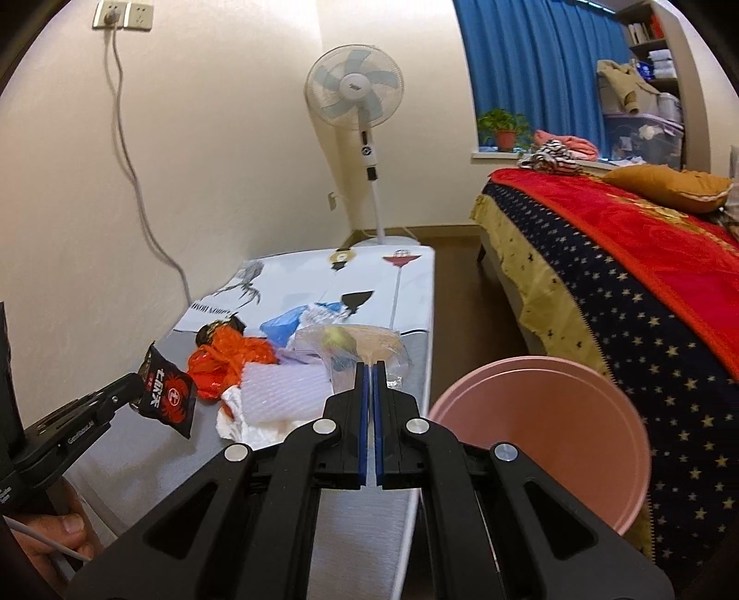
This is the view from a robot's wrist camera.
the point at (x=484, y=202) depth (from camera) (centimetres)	101.8
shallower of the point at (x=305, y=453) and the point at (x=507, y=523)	point at (x=507, y=523)
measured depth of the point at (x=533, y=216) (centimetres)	52.0
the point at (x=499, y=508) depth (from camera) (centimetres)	5.2
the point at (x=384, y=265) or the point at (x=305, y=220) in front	point at (x=384, y=265)
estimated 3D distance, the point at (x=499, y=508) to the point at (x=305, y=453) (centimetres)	5.2
